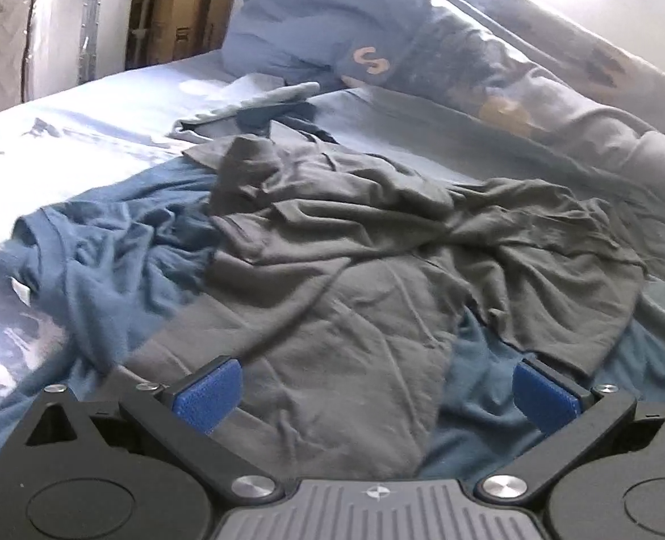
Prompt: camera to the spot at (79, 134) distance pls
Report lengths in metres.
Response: Close to 0.407 metres.

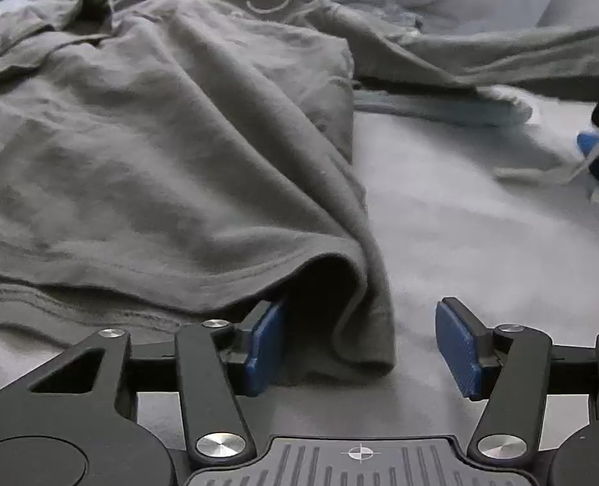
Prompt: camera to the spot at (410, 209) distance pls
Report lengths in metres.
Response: Close to 0.236 metres.

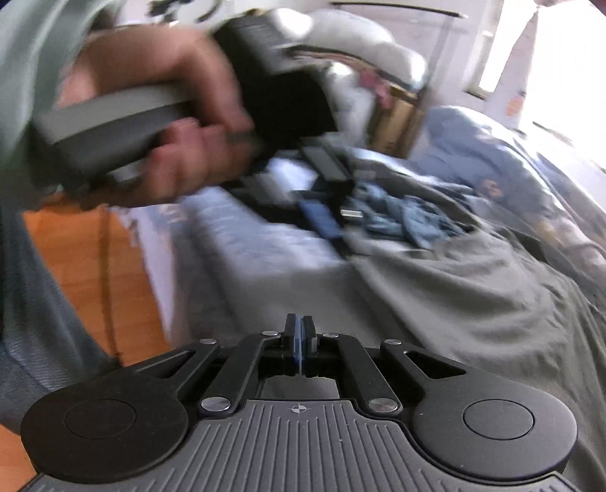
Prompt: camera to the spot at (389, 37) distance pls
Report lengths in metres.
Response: Close to 0.988 metres.

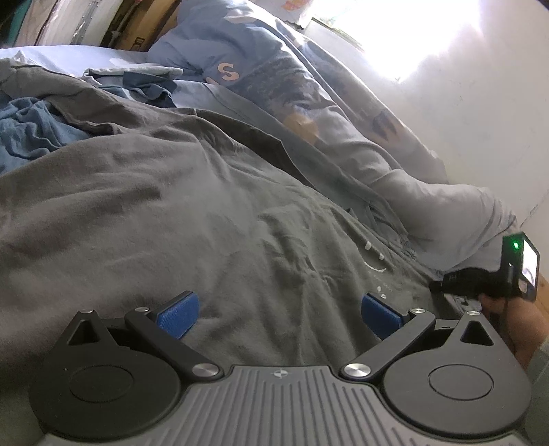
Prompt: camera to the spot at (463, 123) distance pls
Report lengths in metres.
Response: Close to 0.915 metres.

